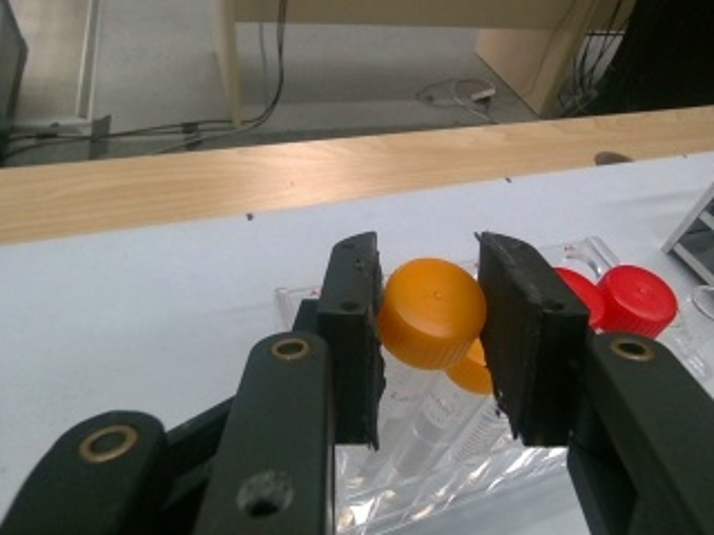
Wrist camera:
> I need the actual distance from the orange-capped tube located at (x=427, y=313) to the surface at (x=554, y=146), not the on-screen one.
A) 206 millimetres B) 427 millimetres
B
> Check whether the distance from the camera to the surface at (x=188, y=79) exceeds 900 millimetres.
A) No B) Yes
B
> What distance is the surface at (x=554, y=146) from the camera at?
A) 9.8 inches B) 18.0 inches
B
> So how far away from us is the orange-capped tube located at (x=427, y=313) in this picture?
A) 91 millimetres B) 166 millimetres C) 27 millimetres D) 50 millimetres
A
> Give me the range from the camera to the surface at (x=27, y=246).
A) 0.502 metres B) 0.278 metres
B
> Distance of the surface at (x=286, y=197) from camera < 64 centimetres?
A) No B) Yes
B
